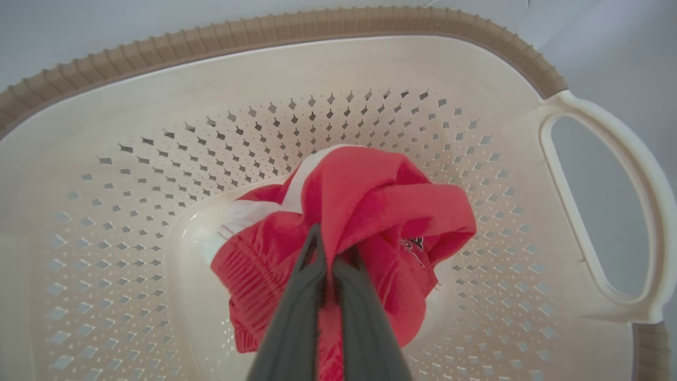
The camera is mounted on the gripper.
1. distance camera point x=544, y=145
About 14.6 cm from the camera.
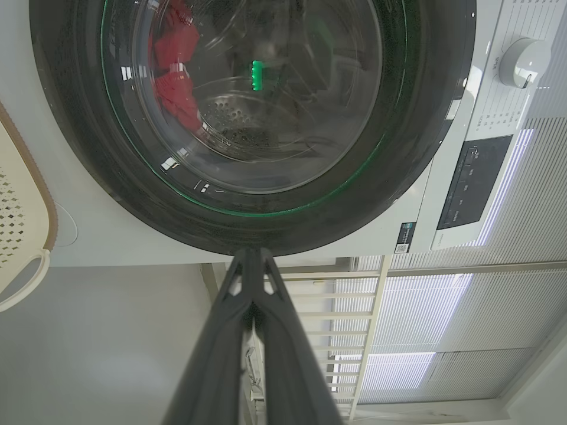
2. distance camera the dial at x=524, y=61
About 36.9 cm from the camera.
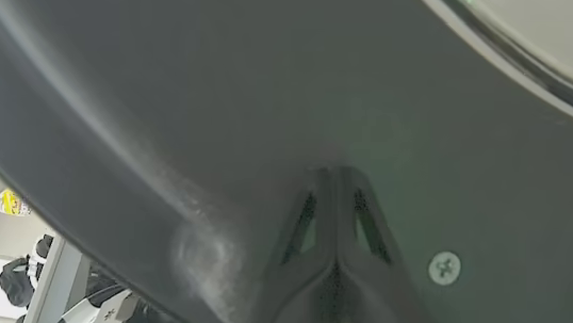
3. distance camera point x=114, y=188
About 10.3 cm from the camera.
